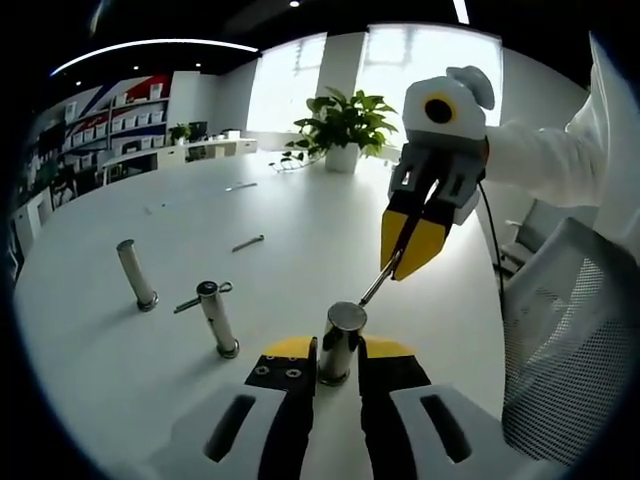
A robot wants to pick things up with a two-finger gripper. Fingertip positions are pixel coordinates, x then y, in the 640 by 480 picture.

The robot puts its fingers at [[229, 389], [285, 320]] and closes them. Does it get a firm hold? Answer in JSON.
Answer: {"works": false, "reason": "misses"}

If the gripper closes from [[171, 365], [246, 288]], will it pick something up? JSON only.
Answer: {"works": true}

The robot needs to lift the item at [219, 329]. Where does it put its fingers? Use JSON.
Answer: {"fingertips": [[176, 344], [249, 308]]}

